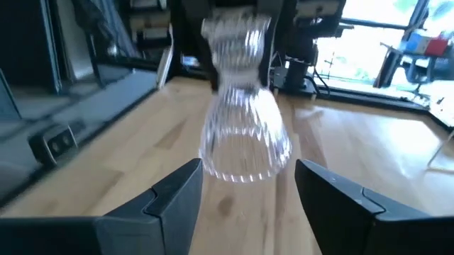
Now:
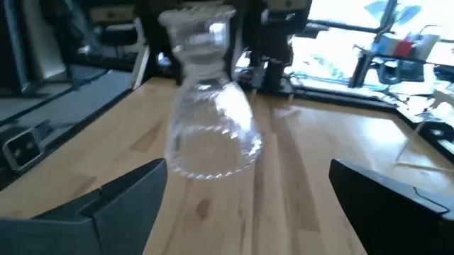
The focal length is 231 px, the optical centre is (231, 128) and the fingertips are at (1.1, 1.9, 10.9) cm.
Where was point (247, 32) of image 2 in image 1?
[277, 37]
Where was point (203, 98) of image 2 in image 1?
[238, 104]
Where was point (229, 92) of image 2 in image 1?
[262, 98]
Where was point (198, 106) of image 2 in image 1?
[233, 111]
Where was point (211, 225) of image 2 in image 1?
[233, 223]
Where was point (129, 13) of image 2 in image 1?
[165, 20]
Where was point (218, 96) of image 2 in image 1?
[251, 102]
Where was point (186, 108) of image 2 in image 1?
[222, 113]
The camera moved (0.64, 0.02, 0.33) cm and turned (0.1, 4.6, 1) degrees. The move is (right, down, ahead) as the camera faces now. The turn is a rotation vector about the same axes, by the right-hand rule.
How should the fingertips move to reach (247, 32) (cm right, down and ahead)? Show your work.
In image 1: (277, 37)
Lens distortion: small
With the camera's turn undone = (277, 37) rotated by (-0.1, -4.6, -1) degrees = (256, 38)
Parallax in x = 256 - 247 = 9 px, too small to triangulate
Depth: about 17.8 cm
Right of the camera = (x - centre x) * depth / focal length = (247 - 231) * 17.8 / 231 = 1.2 cm
Down from the camera = (y - centre y) * depth / focal length = (32 - 128) * 17.8 / 231 = -7.4 cm
Offset = (right, down, depth) - fingertips = (1.2, -7.4, 17.8) - (1.1, 1.9, 10.9) = (0.1, -9.3, 6.9) cm
Between the fingers? no
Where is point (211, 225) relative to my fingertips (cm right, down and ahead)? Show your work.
In image 1: (233, 223)
Lens distortion: small
With the camera's turn undone = (233, 223) rotated by (-0.1, -4.6, -1) degrees = (216, 224)
Parallax in x = 216 - 211 = 5 px, too small to triangulate
Depth: about 27.4 cm
Right of the camera: about -2.4 cm
Down from the camera: about 11.7 cm
Offset = (right, down, depth) - fingertips = (-2.4, 11.7, 27.4) - (1.1, 1.9, 10.9) = (-3.5, 9.8, 16.5) cm
Between the fingers? no
